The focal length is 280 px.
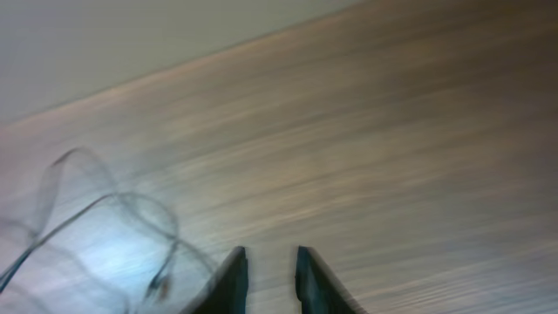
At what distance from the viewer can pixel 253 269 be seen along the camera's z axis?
0.40 metres

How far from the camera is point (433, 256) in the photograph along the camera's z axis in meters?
0.36

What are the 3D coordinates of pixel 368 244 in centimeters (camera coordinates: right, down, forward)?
(12.6, 12.1, 38.5)

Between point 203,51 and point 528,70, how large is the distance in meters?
0.58

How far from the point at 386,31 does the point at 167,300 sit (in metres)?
0.59

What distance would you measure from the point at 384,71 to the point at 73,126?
618mm

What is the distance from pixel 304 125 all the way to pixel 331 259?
0.714 feet

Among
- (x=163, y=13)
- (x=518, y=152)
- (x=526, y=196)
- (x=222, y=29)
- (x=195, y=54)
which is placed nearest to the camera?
(x=526, y=196)

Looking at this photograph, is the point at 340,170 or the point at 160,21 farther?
the point at 160,21

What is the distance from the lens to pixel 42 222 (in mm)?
490

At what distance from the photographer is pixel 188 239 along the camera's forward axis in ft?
1.42

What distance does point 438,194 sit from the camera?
0.40 meters

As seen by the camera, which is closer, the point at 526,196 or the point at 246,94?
the point at 526,196

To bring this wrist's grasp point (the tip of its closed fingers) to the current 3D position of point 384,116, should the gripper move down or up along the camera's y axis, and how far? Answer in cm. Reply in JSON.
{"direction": "up", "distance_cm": 10.0}

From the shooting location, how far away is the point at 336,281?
37.3cm

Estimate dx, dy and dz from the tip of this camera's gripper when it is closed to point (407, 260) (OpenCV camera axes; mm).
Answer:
(173, 102, 274)

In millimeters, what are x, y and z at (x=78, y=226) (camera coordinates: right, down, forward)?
(-335, 119, 475)

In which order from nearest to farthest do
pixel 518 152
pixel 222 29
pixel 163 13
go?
pixel 518 152, pixel 163 13, pixel 222 29

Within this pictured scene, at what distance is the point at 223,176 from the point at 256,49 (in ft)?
0.91

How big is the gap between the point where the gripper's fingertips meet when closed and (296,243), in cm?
32.1

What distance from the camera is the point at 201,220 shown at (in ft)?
1.45

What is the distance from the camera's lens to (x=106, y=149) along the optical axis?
0.53 metres

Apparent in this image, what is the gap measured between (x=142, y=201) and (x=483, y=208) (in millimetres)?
514

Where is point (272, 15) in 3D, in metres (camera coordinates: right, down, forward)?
(-0.007, -0.274, 0.547)

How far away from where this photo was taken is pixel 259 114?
50.7 centimetres

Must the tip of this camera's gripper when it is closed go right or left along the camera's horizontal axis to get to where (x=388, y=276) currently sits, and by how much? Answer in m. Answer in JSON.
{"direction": "right", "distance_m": 0.146}

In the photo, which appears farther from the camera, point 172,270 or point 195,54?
point 195,54
